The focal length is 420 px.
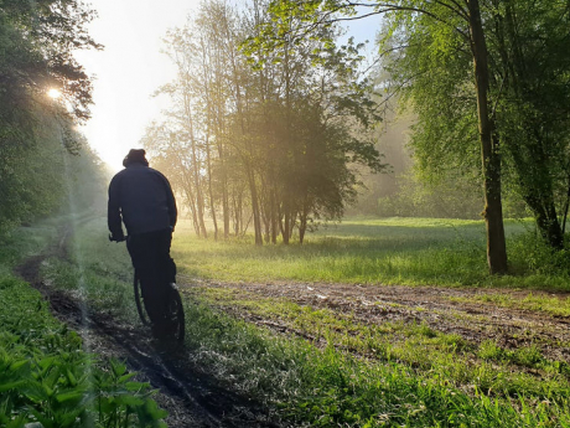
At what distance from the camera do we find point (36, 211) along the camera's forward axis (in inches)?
844

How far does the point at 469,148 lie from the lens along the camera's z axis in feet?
46.4

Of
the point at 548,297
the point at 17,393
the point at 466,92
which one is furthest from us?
the point at 466,92

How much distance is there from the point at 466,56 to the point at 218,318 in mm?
12487

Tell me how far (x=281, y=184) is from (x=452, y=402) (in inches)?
895

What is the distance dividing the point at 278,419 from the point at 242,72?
2449 centimetres

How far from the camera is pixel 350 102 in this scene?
2466 centimetres

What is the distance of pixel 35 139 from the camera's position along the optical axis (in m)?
17.9

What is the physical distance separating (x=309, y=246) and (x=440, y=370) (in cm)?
2075

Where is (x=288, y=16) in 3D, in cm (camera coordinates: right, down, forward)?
(8, -462, 984)

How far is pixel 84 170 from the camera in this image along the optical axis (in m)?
72.3

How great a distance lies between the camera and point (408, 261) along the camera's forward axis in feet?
46.2

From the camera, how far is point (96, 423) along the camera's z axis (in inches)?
81.0

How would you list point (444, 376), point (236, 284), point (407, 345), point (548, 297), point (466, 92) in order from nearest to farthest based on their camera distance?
point (444, 376)
point (407, 345)
point (548, 297)
point (236, 284)
point (466, 92)

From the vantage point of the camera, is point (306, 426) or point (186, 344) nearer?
point (306, 426)

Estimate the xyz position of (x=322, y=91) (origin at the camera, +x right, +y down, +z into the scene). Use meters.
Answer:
(2.26, -7.31, 24.96)

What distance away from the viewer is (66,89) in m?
17.5

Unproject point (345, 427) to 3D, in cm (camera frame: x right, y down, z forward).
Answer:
(50, 177, 349)

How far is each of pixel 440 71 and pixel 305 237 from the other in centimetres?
2200

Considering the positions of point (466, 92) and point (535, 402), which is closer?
point (535, 402)

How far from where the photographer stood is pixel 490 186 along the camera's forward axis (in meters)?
11.7

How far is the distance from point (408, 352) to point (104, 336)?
13.8 feet
